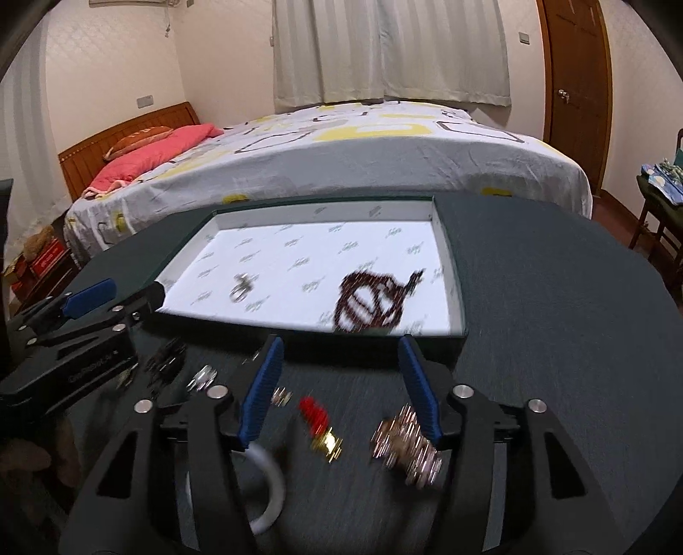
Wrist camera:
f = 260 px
Prompt: What is the distance between the camera and the dark table at (555, 299) (cm)?
Response: 20.3 cm

Prompt: The surface at (418, 464) further away than the white-lined tray at (448, 264)? (yes/no)
Response: no

Prompt: Please tell me whether the surface at (354, 424) or the surface at (208, 137) is farther from the camera.
Response: the surface at (208, 137)

Prompt: In three-dimensional space, how far apart are the white-lined tray at (448, 264) and the dark table at (555, 299) (cm)?
Response: 12.8 cm

Prompt: What depth does the camera see the surface at (161, 238) at (cm)?
Response: 45.4 cm

Prompt: Is the surface at (318, 122) nearer the camera than the surface at (265, 271), or is it the reverse?
Response: the surface at (265, 271)

